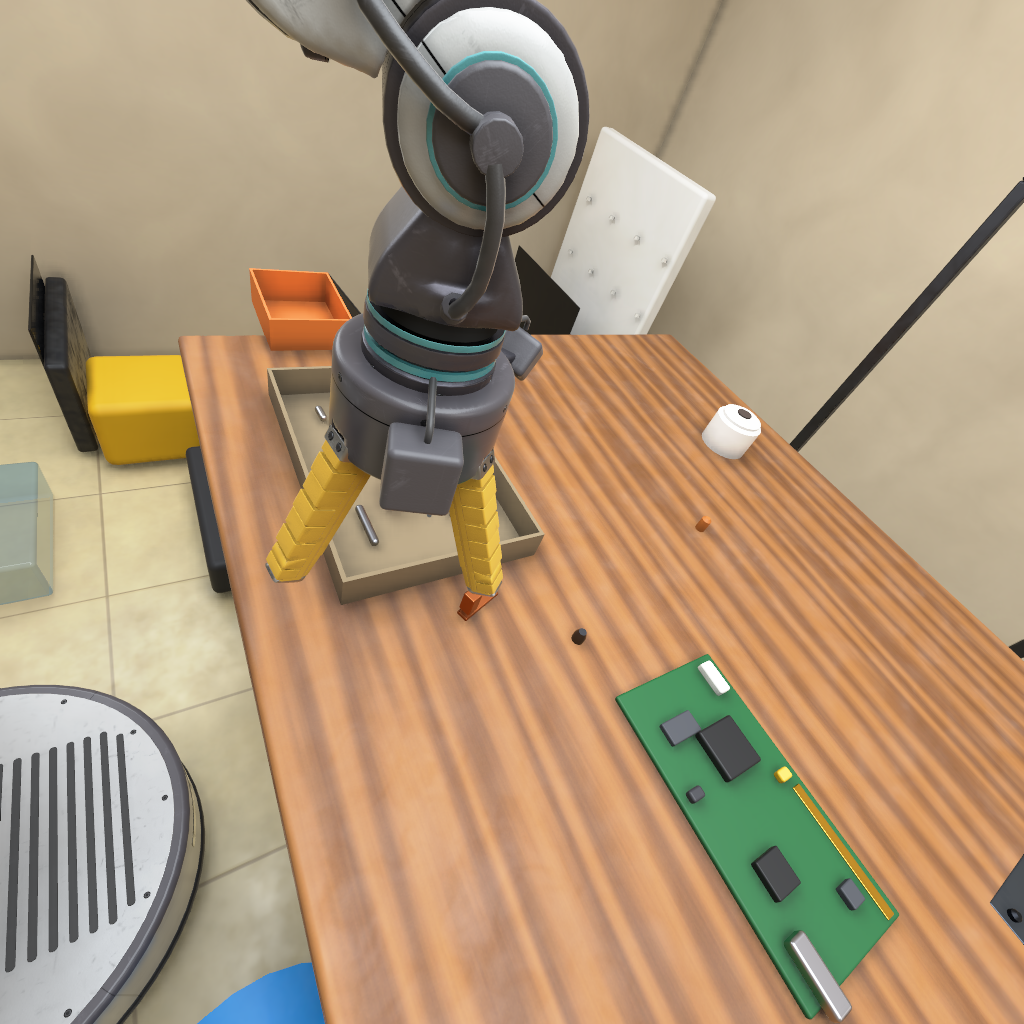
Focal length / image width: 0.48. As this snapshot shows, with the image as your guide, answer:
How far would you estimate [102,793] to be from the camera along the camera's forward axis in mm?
828

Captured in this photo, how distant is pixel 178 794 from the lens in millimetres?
855

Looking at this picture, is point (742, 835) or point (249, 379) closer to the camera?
point (742, 835)

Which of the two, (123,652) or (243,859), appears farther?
(123,652)

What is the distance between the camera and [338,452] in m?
0.252

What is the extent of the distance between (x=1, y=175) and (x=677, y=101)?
2.239 metres

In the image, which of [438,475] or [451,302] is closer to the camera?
[451,302]

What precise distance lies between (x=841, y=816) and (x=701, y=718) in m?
0.180

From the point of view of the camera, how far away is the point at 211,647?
4.142ft

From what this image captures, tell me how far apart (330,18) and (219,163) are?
6.119 feet

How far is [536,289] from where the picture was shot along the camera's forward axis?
2.029 meters

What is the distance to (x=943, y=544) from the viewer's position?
157.2cm

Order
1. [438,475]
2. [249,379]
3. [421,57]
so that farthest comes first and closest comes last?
[249,379] > [438,475] > [421,57]

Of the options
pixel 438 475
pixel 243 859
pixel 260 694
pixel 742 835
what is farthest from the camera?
pixel 243 859

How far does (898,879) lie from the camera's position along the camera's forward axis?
1.802 ft

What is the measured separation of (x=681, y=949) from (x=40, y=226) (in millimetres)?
2158

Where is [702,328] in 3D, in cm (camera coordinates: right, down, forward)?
(79.0, -76.1, 215.2)

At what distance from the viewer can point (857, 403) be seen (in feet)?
5.596

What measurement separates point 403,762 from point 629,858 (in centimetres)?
23.1

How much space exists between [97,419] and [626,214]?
1785mm

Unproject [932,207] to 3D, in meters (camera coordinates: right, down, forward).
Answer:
(1.181, -0.855, 1.457)

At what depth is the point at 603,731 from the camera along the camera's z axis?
1.856 feet

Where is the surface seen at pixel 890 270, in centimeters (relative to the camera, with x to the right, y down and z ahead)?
(114.3, -72.9, 156.6)
